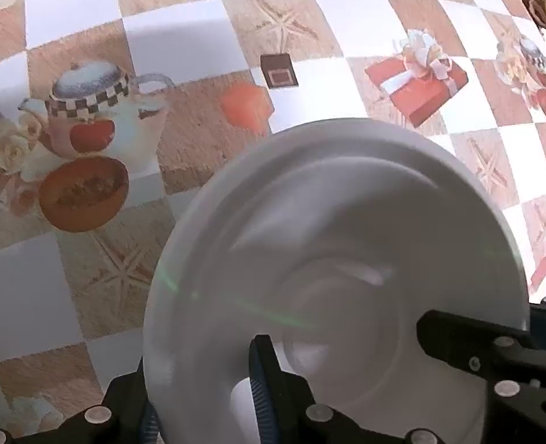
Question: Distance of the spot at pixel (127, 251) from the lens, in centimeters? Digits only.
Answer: 16.3

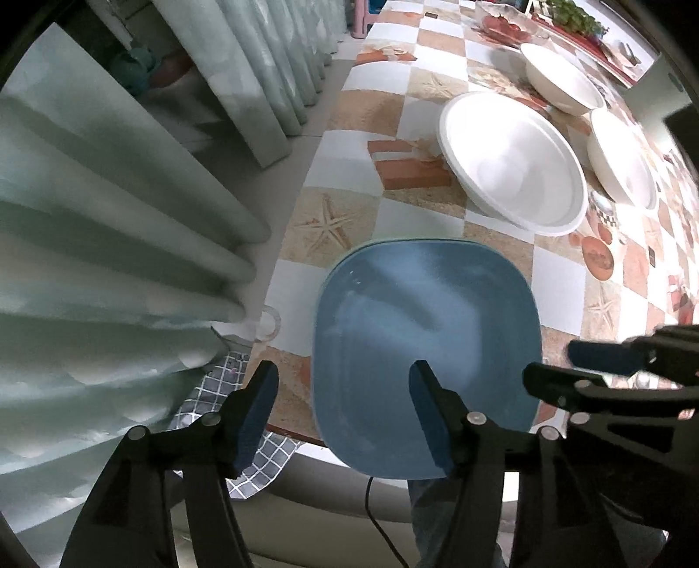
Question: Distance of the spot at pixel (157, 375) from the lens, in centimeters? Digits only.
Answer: 48.7

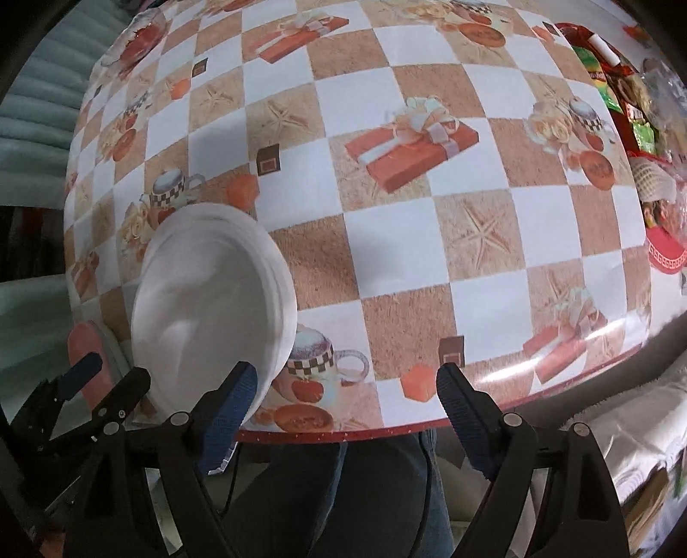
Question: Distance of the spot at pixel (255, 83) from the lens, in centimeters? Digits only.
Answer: 15.5

